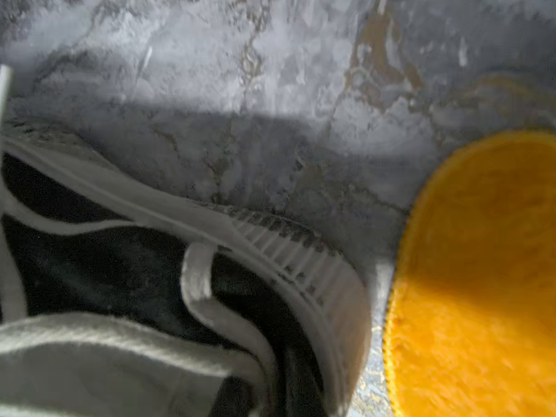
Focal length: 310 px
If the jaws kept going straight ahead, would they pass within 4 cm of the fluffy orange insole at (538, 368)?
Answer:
nope
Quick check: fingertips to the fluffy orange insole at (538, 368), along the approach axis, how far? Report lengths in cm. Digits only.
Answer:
0.5
